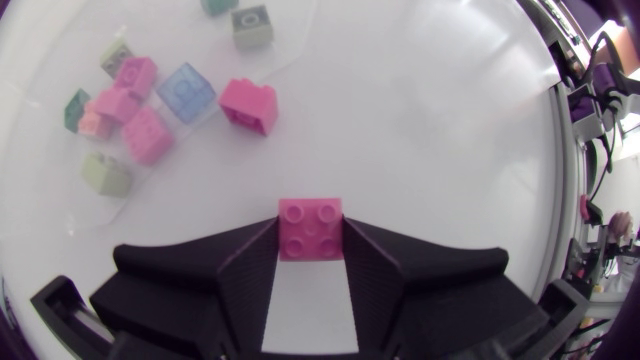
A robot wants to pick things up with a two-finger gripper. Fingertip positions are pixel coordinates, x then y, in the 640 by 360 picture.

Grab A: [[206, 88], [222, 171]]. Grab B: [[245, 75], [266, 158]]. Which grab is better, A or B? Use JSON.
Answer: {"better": "B", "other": "slips"}

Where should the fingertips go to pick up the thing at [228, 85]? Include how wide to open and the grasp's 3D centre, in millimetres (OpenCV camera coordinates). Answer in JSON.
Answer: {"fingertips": [[238, 158], [264, 73]], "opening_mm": 66, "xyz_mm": [-40, -34, 148]}

